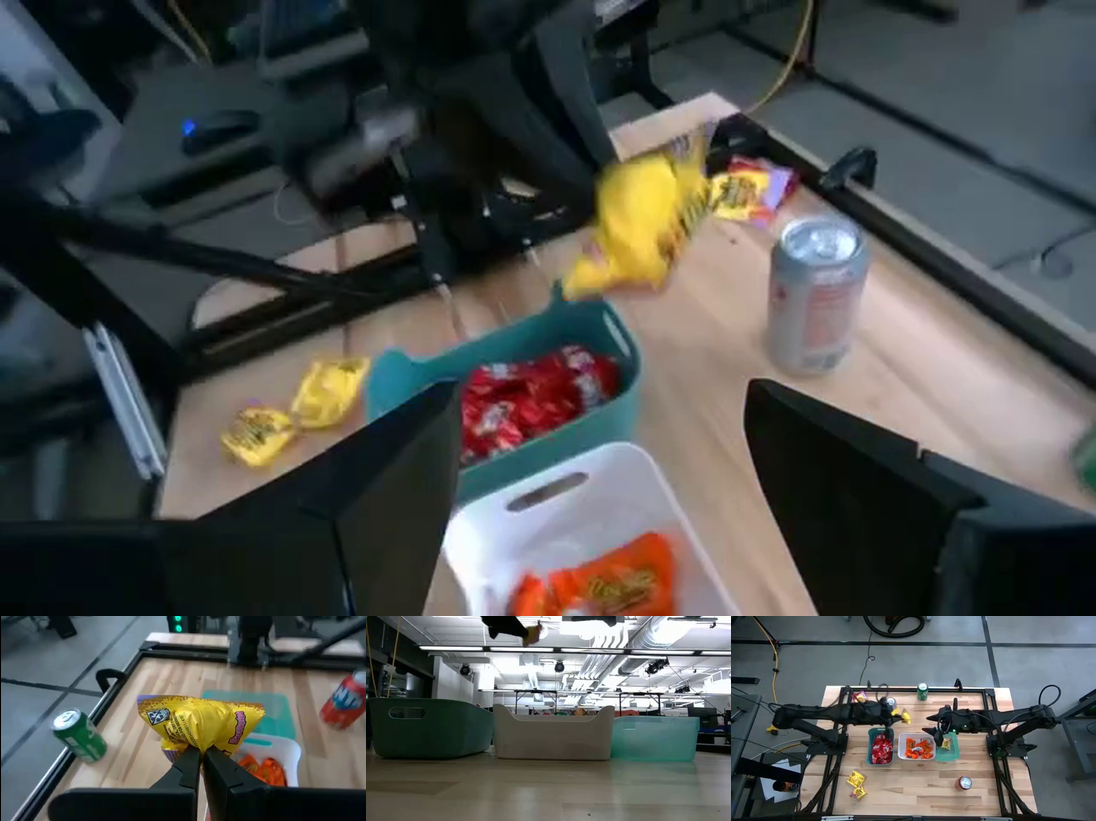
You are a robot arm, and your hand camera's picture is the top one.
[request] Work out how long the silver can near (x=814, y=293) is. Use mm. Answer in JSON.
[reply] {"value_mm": 129}
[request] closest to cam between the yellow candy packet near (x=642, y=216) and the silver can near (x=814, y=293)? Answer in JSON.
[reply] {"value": "yellow candy packet"}
